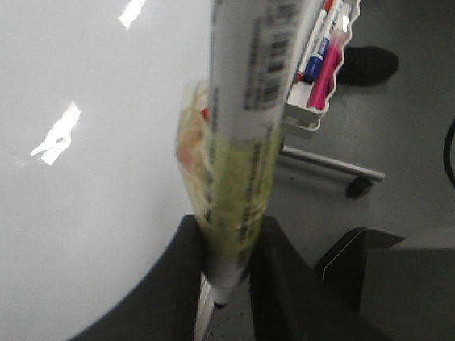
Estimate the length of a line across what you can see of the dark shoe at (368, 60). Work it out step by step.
Actual size ≈ 14.3 cm
Edges: (368, 46), (368, 86)
Apparent size = 86 - 46 = 40 px
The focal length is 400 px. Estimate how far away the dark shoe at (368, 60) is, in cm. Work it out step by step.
Depth = focal length × actual size / apparent size = 400 × 14.3 / 40 = 143.0 cm
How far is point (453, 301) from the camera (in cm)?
58.4
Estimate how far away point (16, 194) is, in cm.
17.8
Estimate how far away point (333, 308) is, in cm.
7.1
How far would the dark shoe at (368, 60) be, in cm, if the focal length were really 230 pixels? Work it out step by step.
Depth = focal length × actual size / apparent size = 230 × 14.3 / 40 = 82.2 cm
